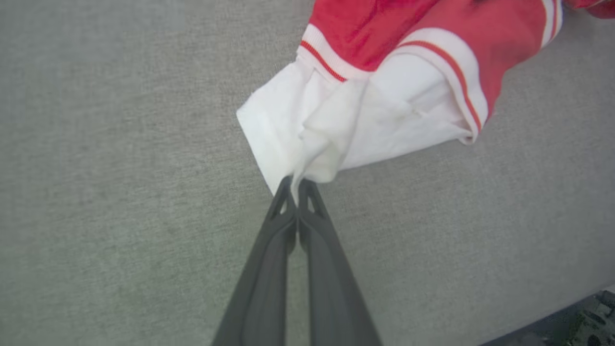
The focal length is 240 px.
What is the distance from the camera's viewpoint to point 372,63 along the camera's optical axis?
5.48 inches

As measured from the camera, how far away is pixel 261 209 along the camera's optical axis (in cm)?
13.1

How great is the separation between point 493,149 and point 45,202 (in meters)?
0.269

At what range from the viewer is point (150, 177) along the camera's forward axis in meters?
0.130

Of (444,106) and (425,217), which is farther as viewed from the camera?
(425,217)

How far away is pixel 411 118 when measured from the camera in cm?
11.0

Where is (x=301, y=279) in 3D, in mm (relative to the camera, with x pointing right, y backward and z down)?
(-3, -129, 63)

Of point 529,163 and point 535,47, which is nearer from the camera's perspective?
point 535,47

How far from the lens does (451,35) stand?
0.109 meters

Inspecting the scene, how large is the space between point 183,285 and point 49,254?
0.254ft

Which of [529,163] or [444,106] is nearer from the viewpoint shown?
[444,106]

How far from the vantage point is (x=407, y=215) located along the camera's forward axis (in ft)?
0.450

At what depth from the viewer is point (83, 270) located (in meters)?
0.121

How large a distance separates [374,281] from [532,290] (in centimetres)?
10.4

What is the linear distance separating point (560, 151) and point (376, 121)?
148 millimetres

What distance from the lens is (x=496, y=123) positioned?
148 millimetres

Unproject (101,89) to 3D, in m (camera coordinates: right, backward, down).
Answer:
(-0.124, -0.138, -0.047)

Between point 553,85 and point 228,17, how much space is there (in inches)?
9.03

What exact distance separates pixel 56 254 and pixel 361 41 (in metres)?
0.209

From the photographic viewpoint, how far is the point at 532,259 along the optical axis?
141 mm

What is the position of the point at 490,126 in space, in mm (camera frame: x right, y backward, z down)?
(119, -147, -26)
